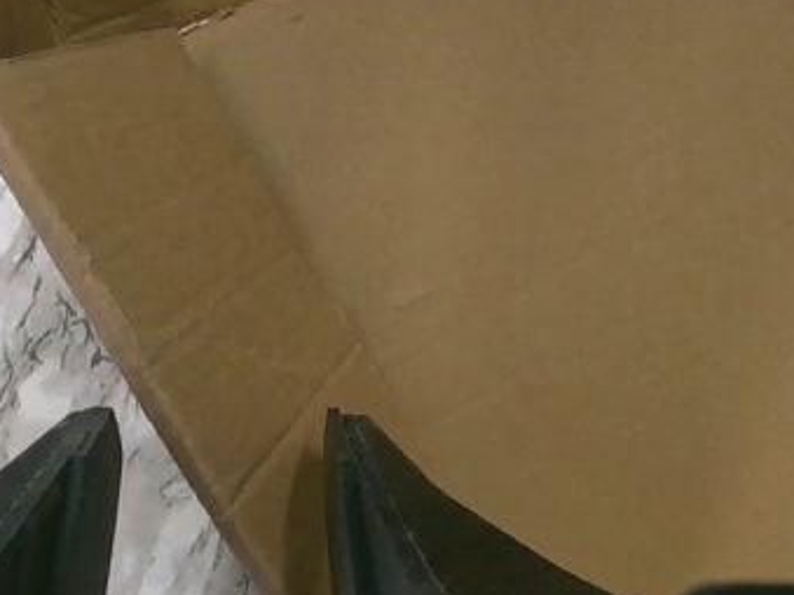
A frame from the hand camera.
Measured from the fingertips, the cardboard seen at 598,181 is 4 inches away.
